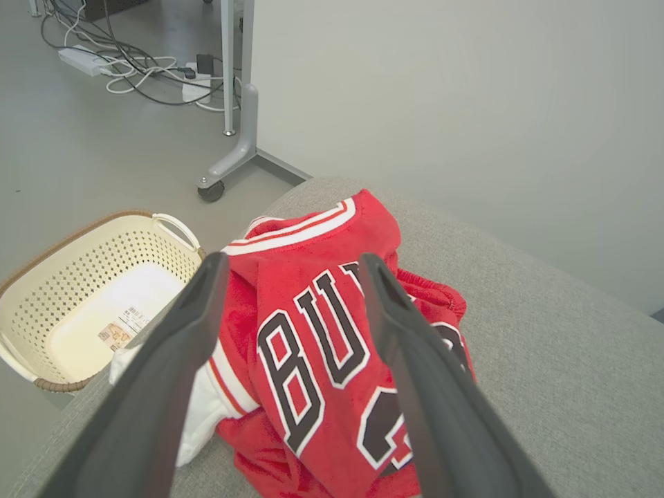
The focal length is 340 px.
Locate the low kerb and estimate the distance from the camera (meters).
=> There isn't a low kerb in this view.
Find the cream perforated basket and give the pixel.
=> (43, 305)
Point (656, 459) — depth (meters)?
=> Roughly 0.27 m.
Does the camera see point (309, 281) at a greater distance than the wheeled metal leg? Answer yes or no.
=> No
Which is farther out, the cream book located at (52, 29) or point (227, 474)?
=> I can't see the cream book here.
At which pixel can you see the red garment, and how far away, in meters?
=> (304, 359), 0.18 m
